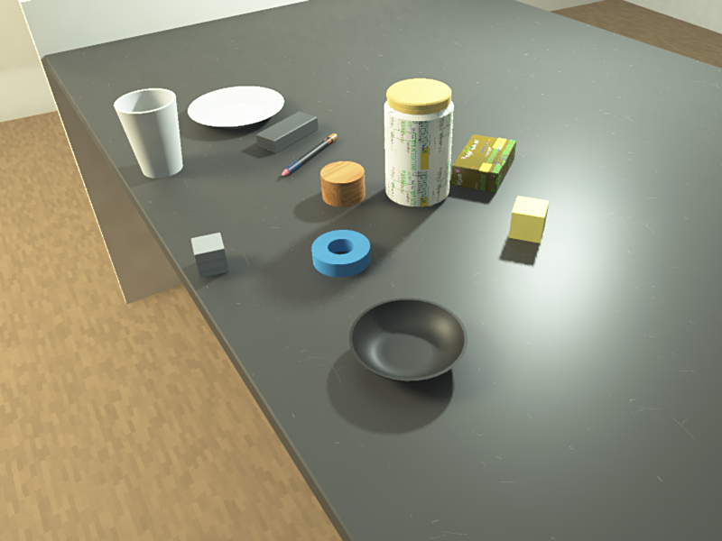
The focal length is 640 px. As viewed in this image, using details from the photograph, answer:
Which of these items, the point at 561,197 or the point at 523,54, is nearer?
the point at 561,197

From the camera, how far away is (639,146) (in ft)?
3.182

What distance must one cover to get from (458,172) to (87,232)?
64.34 inches

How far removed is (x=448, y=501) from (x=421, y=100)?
18.45 inches

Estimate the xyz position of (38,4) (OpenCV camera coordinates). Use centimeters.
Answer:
(-67.5, -55.8, 134.3)

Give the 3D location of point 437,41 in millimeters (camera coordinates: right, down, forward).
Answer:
(163, -491, 1370)

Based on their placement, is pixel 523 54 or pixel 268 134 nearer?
pixel 268 134

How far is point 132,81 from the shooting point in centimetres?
125.8

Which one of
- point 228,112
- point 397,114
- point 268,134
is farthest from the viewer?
point 228,112

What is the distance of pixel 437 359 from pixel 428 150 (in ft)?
0.953

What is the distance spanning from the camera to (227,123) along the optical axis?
108.0cm

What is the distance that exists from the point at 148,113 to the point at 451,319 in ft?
1.696

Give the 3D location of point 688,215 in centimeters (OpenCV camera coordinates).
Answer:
(41.9, -7.1, 82.3)

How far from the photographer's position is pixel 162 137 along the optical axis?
912 mm

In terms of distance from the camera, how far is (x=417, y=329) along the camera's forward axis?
0.670 metres

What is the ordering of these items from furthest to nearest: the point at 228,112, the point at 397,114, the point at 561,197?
the point at 228,112 > the point at 561,197 > the point at 397,114

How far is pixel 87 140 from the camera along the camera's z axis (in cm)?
154.2

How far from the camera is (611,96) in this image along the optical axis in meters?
1.116

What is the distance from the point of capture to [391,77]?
1.223m

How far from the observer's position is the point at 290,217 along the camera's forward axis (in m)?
0.855

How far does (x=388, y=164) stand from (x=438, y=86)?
117 mm

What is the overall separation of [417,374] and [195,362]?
3.749 feet

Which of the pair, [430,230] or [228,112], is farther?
[228,112]
